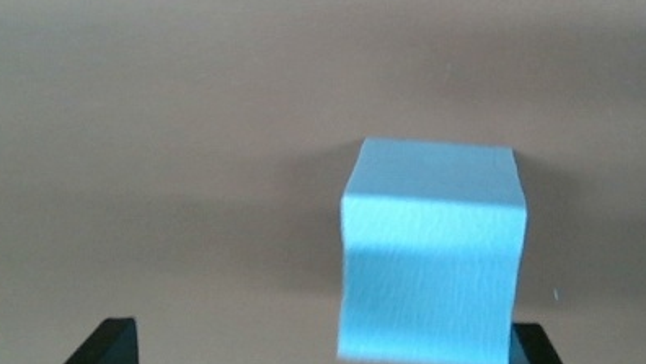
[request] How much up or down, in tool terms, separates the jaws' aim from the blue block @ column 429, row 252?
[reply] 0.9 cm up
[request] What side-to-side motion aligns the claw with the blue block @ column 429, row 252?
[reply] 3.0 cm to the right
